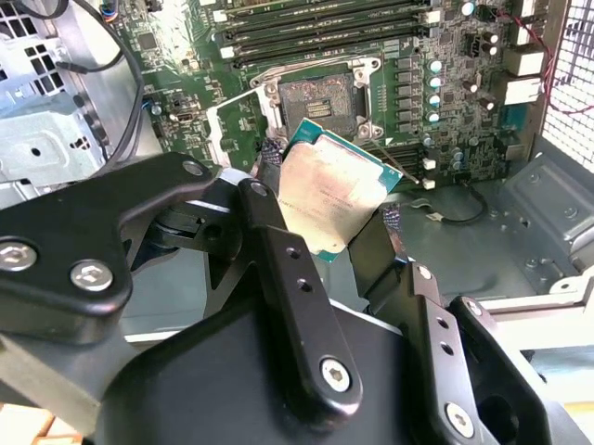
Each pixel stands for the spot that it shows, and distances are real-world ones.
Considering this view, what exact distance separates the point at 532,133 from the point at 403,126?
0.320ft

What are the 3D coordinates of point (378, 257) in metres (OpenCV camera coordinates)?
(0.031, 0.014, 0.136)

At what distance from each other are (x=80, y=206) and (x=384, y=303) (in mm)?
91

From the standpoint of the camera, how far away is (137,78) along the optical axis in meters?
0.280

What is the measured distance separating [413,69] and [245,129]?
5.64 inches

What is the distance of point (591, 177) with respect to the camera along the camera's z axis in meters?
0.226

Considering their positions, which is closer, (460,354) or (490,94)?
(460,354)

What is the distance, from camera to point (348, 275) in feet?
0.882

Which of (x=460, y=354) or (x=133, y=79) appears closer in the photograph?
(x=460, y=354)

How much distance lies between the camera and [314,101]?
0.298 meters

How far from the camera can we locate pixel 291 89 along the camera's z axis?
0.292 meters

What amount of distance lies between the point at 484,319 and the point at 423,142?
0.231m

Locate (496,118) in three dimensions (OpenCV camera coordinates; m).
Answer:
(0.167, -0.085, 0.304)

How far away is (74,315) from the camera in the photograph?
56mm

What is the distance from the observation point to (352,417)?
6.3 centimetres

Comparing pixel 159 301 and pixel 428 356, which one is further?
pixel 159 301

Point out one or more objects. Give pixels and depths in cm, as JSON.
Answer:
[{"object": "cpu cover", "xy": [237, 125], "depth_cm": 31.4}, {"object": "square socket", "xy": [316, 101], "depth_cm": 29.8}]

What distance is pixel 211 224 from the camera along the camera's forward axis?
103mm
